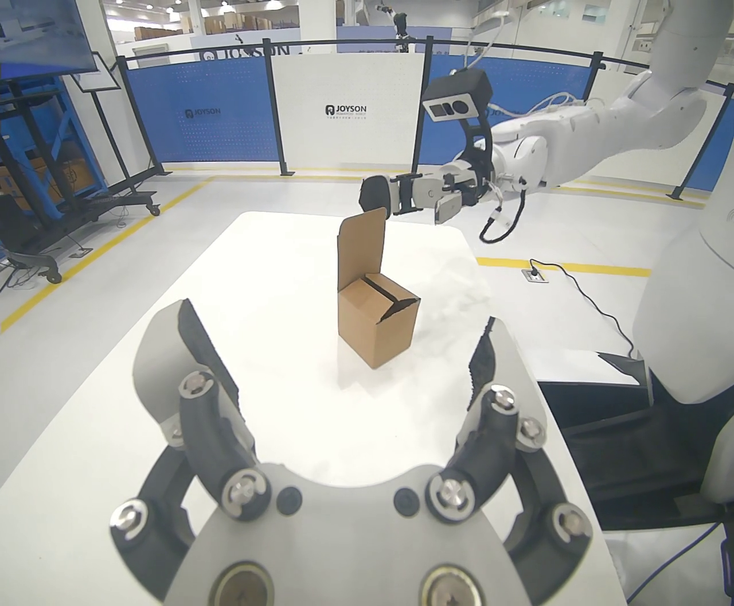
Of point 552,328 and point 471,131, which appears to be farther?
point 552,328

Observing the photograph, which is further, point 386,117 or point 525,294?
point 386,117

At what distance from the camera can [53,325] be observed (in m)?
1.265

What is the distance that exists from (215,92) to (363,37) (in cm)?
158.3

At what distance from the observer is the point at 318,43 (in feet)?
7.711

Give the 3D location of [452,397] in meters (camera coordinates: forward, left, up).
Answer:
(0.344, -0.129, -0.113)

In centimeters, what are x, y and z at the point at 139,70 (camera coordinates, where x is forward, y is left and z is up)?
(249.1, 211.1, 236.4)

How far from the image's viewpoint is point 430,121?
8.579ft

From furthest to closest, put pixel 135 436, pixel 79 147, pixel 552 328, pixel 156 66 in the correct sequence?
pixel 156 66 → pixel 79 147 → pixel 552 328 → pixel 135 436

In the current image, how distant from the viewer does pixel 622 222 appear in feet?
7.268

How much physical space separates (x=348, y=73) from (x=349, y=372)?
303.1cm

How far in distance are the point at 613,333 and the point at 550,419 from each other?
1.391 m

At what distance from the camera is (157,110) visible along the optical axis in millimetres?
2739

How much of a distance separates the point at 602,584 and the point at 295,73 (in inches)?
133.68

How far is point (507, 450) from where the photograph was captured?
7.2 centimetres

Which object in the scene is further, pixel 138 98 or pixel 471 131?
pixel 138 98

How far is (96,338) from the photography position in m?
1.213

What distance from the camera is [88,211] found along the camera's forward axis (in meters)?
1.942

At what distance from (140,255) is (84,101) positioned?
168.1 centimetres

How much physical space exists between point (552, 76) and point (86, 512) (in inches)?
144.33

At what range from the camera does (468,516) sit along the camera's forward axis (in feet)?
0.175

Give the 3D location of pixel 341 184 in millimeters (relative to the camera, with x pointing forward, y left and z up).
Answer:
(2843, 98, 1287)

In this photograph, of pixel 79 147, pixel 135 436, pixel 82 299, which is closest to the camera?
pixel 135 436
